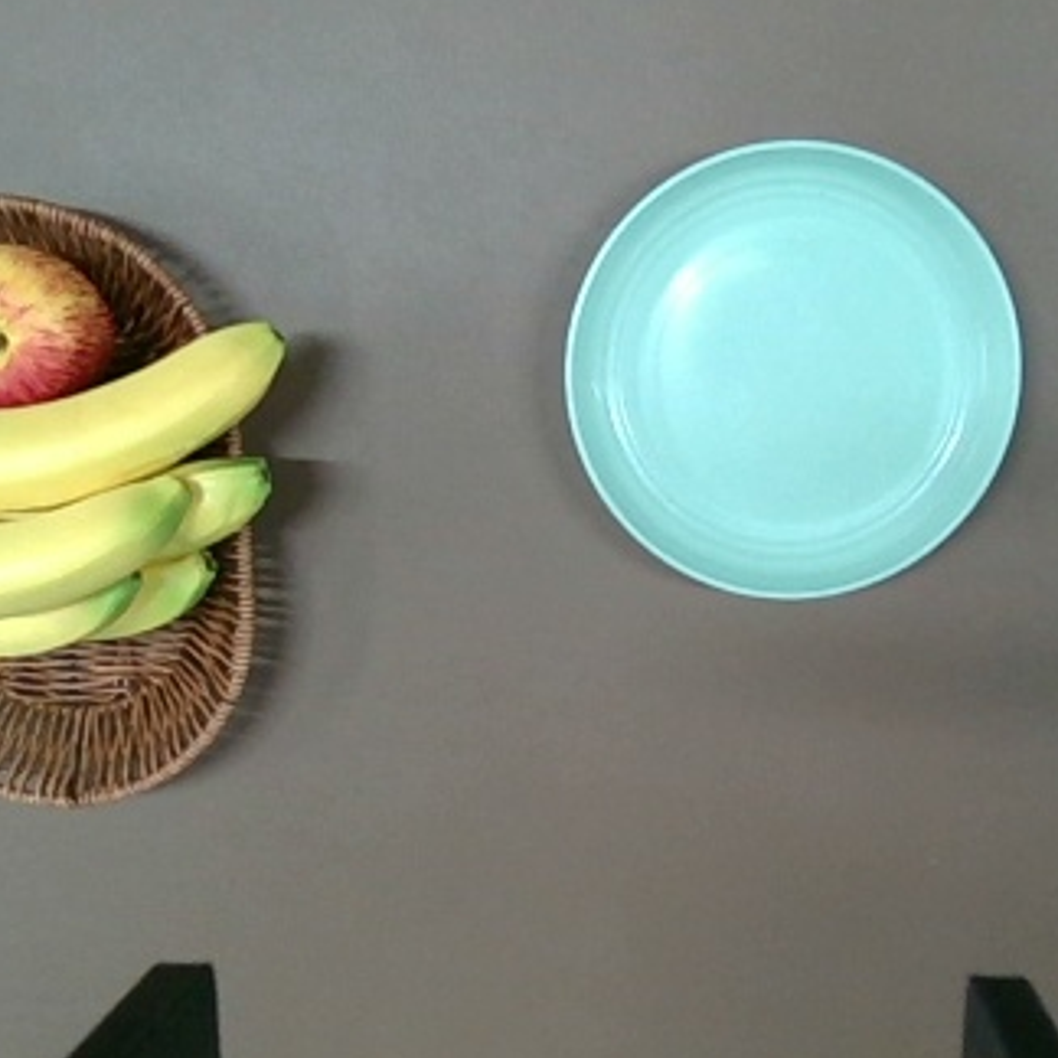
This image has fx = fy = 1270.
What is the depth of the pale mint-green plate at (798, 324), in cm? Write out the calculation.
Actual size ≈ 20.0 cm
Opposite edges: (793, 142), (793, 599)
Apparent size = 599 − 142 = 457 px
Distance from the camera = focal length × actual size ÷ apparent size = 1270 × 20.0 ÷ 457 = 55.6 cm
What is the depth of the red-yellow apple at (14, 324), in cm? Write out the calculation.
Actual size ≈ 6.4 cm
Opposite edges: (14, 246), (14, 403)
Apparent size = 403 − 246 = 157 px
Distance from the camera = focal length × actual size ÷ apparent size = 1270 × 6.4 ÷ 157 = 51.8 cm
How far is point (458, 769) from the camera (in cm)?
62.5
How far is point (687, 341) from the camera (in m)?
0.573
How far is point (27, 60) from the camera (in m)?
0.559
